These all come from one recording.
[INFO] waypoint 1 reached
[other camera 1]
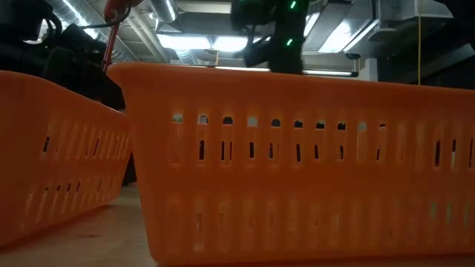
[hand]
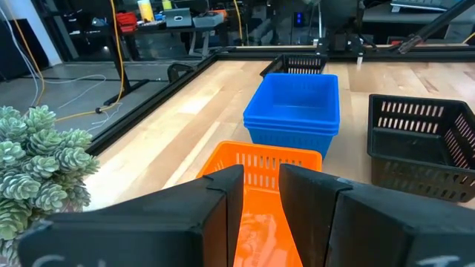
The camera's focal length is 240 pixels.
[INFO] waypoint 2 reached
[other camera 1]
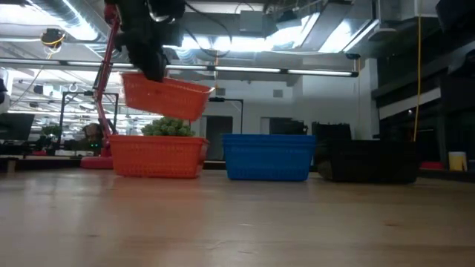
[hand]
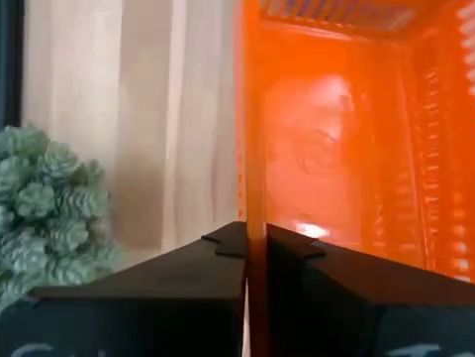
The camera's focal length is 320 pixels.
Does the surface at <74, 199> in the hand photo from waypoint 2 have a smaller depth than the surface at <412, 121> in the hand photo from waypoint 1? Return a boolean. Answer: True
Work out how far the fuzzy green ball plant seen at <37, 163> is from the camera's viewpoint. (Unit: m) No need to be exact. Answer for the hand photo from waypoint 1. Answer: 0.19 metres.
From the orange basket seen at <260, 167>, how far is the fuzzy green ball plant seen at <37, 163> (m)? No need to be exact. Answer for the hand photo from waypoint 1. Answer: 0.22 metres.
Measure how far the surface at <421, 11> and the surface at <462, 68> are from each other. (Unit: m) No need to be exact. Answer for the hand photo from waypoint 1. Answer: 0.33 metres.
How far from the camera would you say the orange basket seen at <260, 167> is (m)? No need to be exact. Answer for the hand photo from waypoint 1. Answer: 0.30 metres.
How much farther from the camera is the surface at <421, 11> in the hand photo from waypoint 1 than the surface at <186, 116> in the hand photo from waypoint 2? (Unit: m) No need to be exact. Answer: 0.54 metres.
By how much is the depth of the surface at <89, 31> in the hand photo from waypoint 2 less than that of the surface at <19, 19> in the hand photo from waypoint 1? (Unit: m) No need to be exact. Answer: 2.98 metres.
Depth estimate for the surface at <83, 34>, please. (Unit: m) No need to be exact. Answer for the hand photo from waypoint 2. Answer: 0.31 metres.
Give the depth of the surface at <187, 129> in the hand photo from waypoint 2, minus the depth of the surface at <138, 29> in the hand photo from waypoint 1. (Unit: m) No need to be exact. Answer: -1.74 metres.
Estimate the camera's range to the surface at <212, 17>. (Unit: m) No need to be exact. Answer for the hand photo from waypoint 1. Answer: 1.92 metres.
